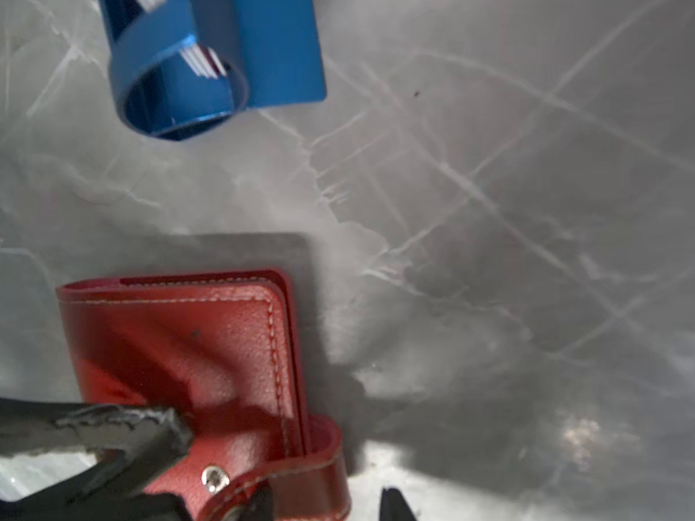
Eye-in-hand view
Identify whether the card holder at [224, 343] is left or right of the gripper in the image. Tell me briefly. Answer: My answer: left.
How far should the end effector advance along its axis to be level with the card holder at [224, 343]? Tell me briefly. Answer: Roughly 0.9 inches ahead of the tips.
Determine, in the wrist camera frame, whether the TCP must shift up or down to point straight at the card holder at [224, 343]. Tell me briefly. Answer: Nudge it up.
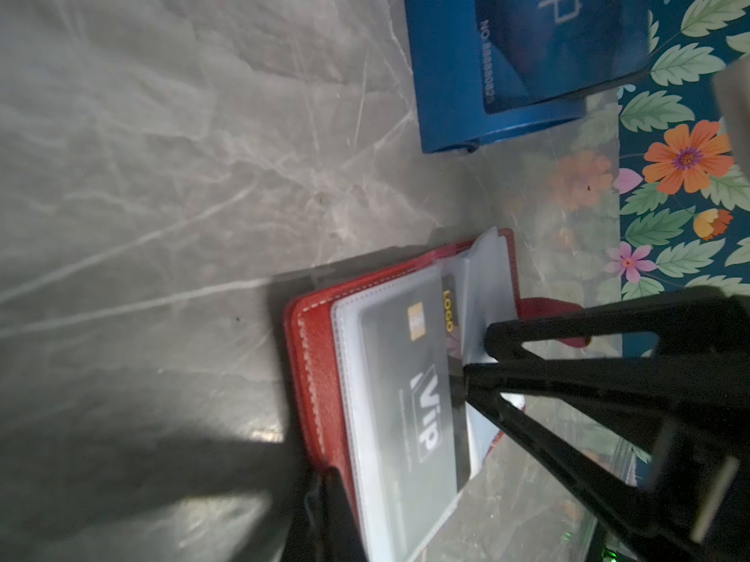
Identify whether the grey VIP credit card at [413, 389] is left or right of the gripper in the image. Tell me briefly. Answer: My answer: right.
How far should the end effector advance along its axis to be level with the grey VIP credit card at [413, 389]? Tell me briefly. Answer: Roughly 1.1 inches ahead of the tips.
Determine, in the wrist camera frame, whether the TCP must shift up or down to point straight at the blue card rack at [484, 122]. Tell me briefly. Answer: Nudge it up.
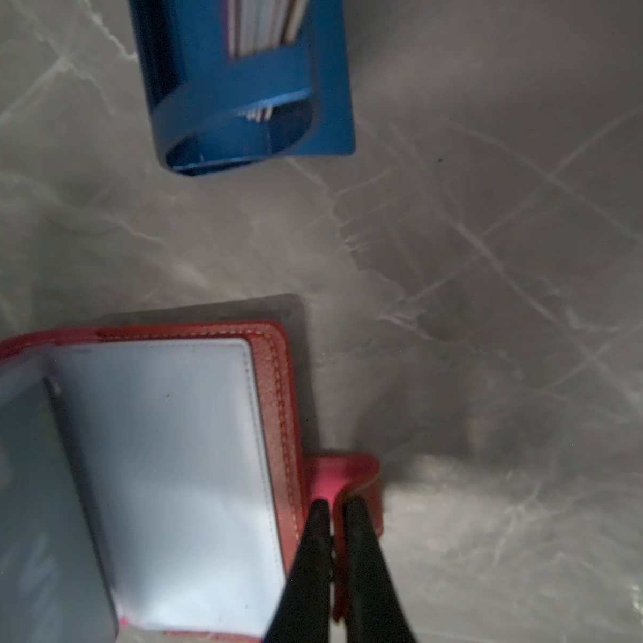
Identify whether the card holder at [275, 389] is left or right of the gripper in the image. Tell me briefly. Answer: My answer: left.
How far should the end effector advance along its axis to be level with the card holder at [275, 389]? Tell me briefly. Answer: Roughly 0.8 inches ahead of the tips.
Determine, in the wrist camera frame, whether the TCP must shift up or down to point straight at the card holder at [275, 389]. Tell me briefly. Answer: Nudge it up.
